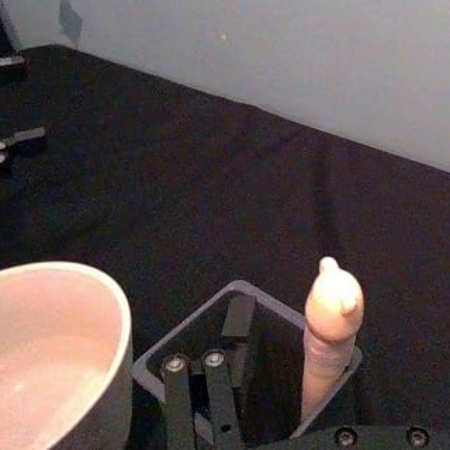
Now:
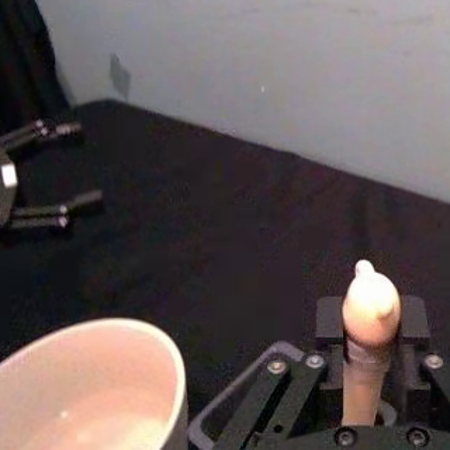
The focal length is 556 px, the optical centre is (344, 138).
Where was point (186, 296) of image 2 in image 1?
[134, 245]
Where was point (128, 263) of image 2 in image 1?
[73, 211]
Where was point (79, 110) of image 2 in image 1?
[23, 52]
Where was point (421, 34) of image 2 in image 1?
out of view
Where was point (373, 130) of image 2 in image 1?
[338, 83]
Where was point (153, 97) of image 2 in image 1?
[106, 44]
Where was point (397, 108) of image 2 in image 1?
[364, 61]
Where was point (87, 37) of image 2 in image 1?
out of view
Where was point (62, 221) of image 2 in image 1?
out of view
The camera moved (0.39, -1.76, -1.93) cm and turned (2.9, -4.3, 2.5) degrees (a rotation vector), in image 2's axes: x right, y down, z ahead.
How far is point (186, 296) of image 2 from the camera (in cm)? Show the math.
In image 1: (134, 245)
Lens distortion: small
Without the rotation = (134, 245) rotated by (-2.9, 4.3, -2.5) degrees = (184, 280)
Disparity in y = 280 - 296 = -16 px
Pixels from centre = 280 - 138 = 142 px
Depth = (focal length * move down - pixels from centre * move ahead) / disparity = (556 * (-1.76) - 142 * (-1.93)) / (-16) = (-978.56 - (-274.06)) / (-16) = -704.5 / (-16) = 44.0 cm
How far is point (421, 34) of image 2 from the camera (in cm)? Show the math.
In image 1: out of view, so can't triangulate
Depth by eye ~ 45.8 cm
